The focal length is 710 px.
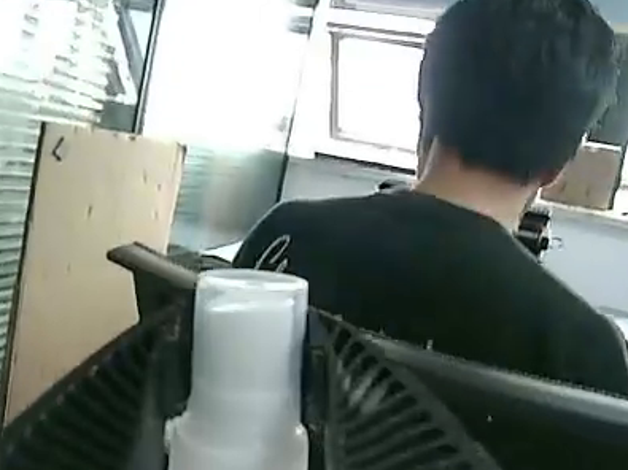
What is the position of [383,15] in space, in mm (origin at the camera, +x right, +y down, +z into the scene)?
(207, -653, 2124)

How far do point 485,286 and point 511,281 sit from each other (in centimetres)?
2.2

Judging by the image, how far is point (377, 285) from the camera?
2.062 ft

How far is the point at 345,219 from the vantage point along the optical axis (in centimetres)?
67.0

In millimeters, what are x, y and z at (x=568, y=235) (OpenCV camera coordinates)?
(665, 1, 1925)

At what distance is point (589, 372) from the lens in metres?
0.603

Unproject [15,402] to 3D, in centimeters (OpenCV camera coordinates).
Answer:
(-46.2, 26.0, 109.7)

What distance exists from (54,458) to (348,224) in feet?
1.906

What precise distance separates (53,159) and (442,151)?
0.570 meters

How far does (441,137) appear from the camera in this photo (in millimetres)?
696

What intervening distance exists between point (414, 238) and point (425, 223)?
2.1cm

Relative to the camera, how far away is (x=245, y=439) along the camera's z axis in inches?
5.21

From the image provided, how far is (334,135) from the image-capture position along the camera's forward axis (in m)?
2.202

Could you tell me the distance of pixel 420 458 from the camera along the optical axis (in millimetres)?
92

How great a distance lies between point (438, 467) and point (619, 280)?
2.000m

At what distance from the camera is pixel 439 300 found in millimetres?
615

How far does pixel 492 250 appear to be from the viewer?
0.632m

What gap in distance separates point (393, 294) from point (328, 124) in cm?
163.0
